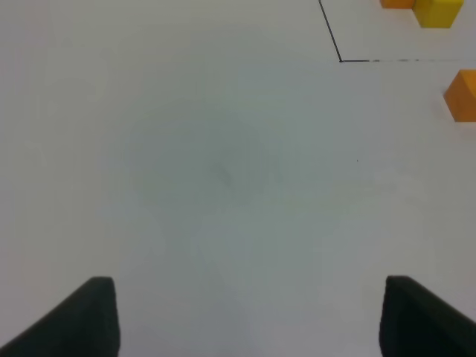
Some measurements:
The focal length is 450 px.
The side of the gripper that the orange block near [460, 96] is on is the right.
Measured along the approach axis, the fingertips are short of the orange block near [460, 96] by 36.3 centimetres.
